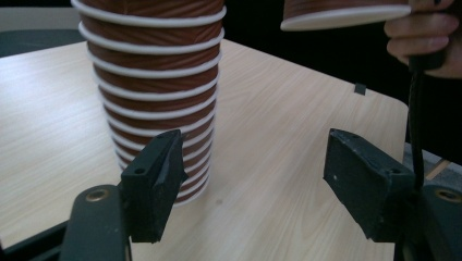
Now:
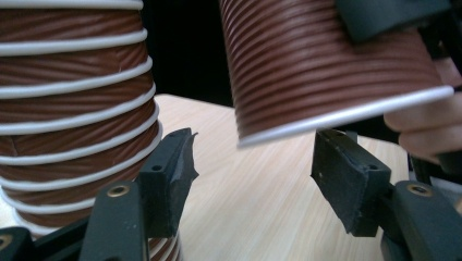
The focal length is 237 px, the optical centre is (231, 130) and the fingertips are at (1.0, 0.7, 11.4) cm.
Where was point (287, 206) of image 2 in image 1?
[297, 135]
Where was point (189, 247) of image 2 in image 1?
[214, 151]
